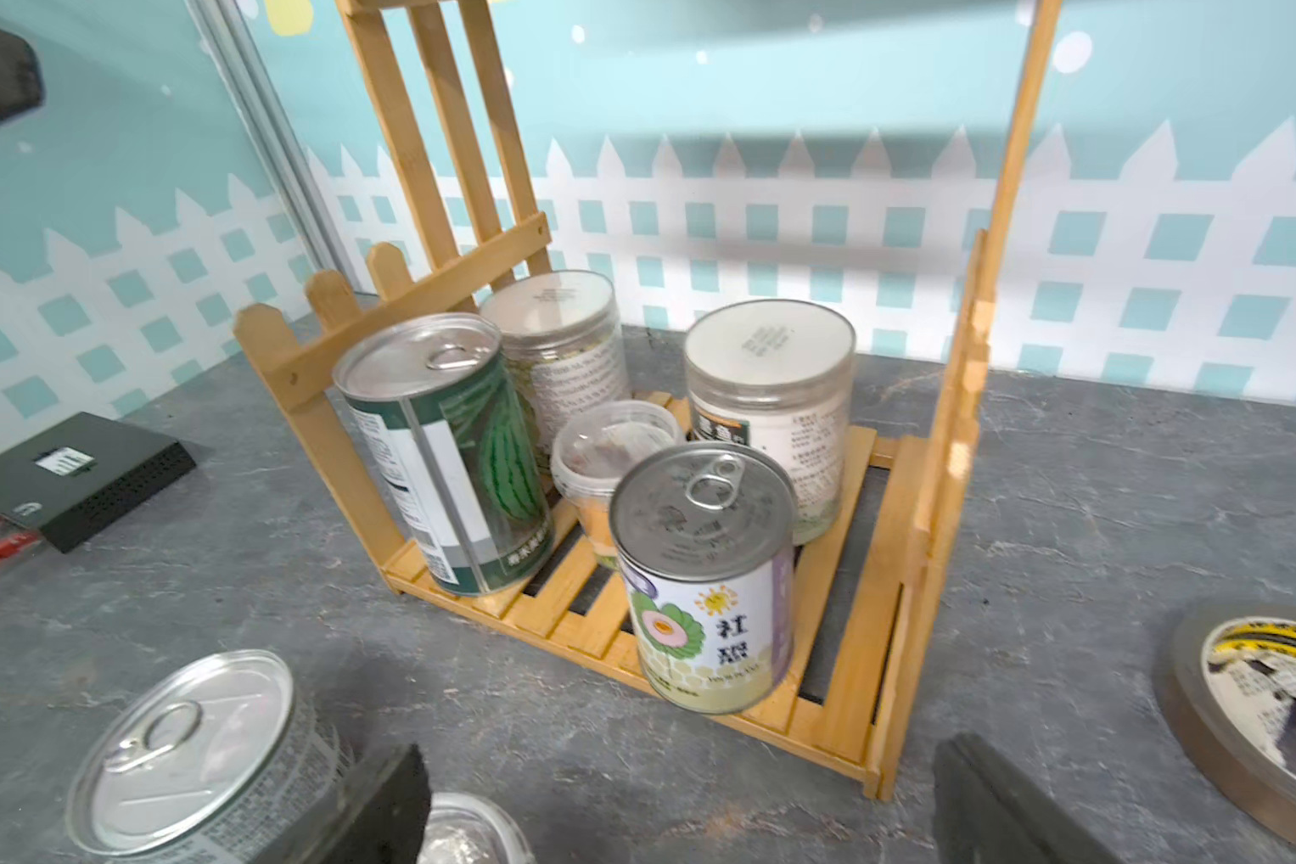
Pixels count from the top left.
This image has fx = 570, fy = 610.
Side to side, the width of the labelled can is about 65 millimeters.
